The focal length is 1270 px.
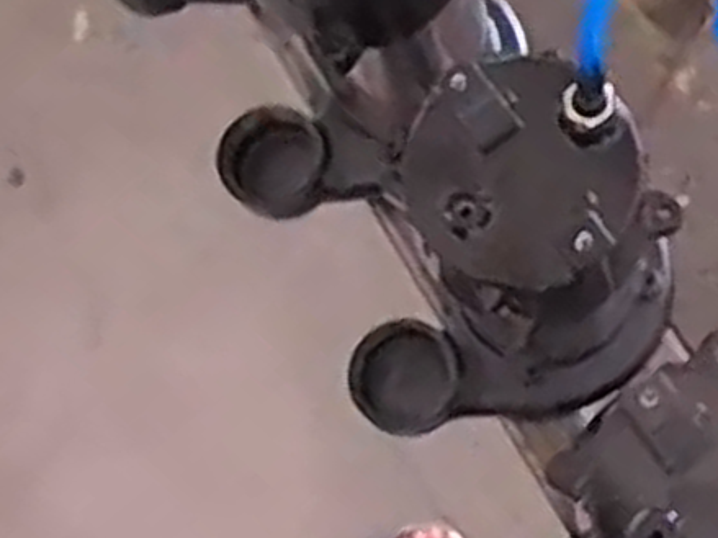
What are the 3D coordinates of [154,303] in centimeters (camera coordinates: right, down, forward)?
(-22.6, 3.6, 152.0)

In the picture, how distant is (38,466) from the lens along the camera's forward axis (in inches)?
61.93

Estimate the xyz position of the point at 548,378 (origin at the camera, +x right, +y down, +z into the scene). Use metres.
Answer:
(0.093, 0.054, 0.622)

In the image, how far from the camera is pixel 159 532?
1565mm

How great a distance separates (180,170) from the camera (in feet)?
4.88

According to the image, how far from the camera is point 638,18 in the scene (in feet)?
2.25

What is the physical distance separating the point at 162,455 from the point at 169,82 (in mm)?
434

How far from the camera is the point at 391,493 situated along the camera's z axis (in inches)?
60.36

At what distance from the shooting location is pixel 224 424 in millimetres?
1554

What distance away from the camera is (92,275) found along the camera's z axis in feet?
4.99

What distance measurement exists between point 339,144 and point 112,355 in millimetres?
933

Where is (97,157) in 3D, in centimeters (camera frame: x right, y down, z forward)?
(-28.7, -12.8, 149.4)

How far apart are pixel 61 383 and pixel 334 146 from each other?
3.166ft

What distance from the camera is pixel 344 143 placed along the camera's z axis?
2.184 ft

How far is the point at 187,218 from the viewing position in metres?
1.50
